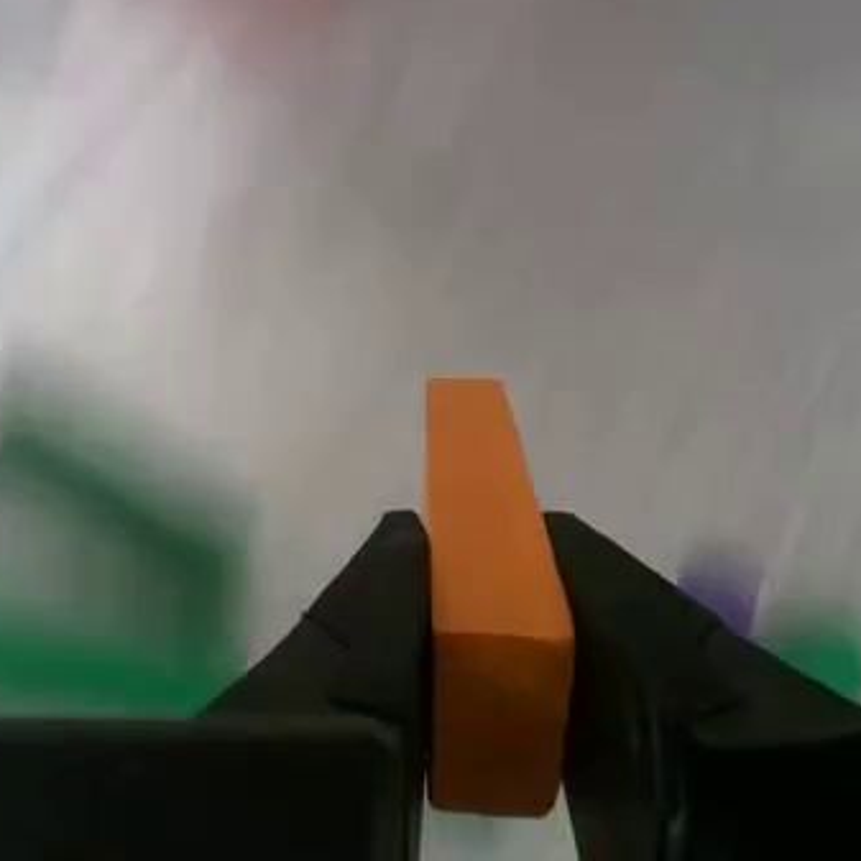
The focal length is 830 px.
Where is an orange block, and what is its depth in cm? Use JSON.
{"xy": [504, 632], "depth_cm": 7.5}
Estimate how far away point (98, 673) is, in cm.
21.8
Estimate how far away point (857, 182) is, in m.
0.393
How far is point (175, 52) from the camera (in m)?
0.251
